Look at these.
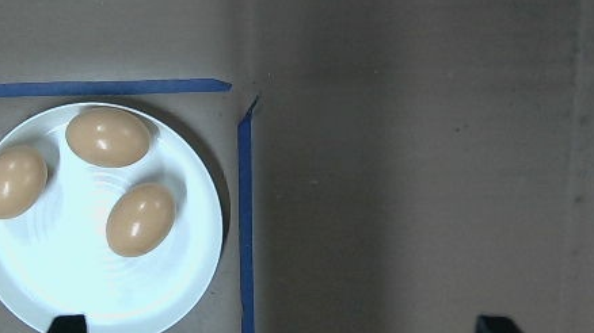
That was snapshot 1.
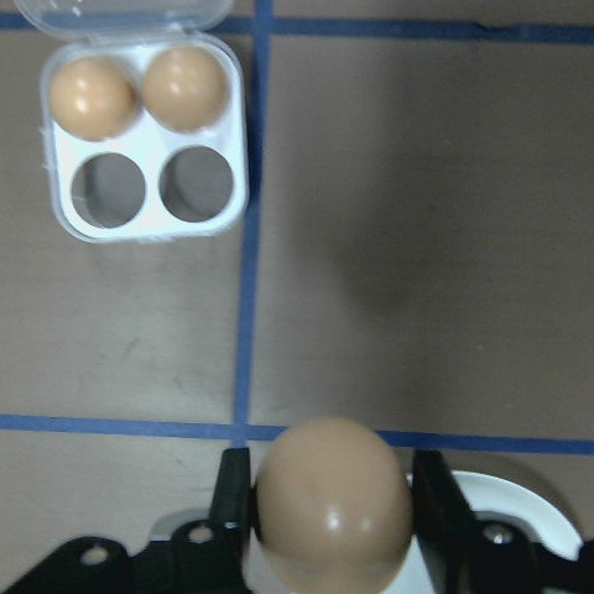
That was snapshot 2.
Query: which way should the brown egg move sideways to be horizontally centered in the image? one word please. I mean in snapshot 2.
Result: right
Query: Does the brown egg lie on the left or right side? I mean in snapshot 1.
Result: left
